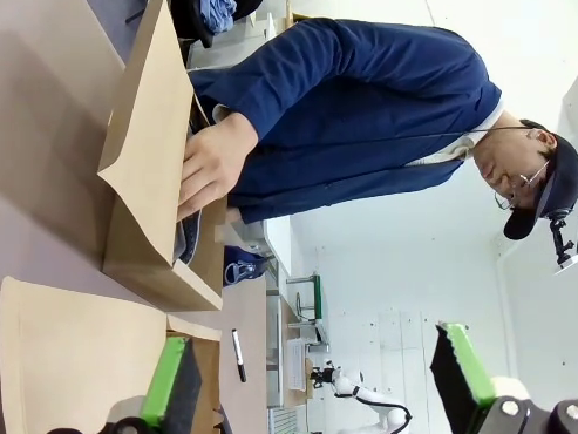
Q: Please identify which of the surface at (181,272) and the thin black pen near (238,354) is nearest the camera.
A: the surface at (181,272)
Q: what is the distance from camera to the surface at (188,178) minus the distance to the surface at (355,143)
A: about -26.7 centimeters
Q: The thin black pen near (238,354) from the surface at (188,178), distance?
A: about 57.4 centimeters
